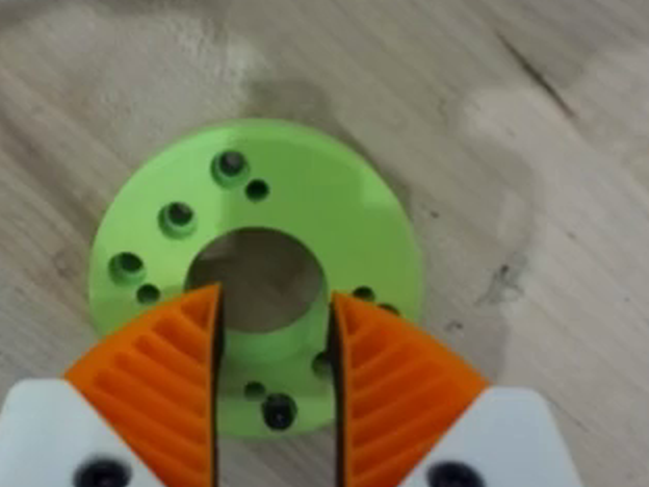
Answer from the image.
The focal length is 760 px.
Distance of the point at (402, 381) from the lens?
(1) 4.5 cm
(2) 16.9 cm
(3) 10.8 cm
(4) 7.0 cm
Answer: (2) 16.9 cm
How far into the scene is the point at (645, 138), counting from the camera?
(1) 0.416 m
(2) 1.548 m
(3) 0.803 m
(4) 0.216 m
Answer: (4) 0.216 m
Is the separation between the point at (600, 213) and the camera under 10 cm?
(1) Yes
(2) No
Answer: (2) No
